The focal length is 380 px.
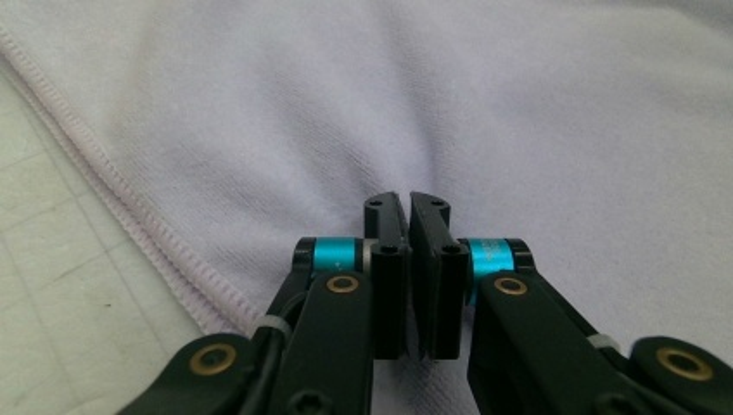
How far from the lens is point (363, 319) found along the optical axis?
0.061 meters

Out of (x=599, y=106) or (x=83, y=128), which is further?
(x=599, y=106)

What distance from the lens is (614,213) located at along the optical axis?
12.9 centimetres

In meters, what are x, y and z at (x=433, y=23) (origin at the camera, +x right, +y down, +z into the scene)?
(0.032, -0.086, 0.176)

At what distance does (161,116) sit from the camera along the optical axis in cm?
11.4

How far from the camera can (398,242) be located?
3.16 inches

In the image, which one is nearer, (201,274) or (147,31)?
(201,274)

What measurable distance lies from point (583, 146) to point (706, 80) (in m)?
0.095

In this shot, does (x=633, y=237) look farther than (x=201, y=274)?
Yes

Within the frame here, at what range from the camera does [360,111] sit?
0.444 ft

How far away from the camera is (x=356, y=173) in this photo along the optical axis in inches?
4.51

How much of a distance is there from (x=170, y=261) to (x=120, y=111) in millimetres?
50

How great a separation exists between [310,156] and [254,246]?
3.6 cm

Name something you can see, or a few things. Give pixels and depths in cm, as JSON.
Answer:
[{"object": "stitched hem", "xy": [130, 215], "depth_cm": 11.1}]

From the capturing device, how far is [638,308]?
0.102 meters

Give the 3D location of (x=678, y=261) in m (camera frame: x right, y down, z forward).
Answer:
(0.098, 0.018, 0.117)

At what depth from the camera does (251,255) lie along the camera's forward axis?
9.3 cm

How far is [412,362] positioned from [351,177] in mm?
55
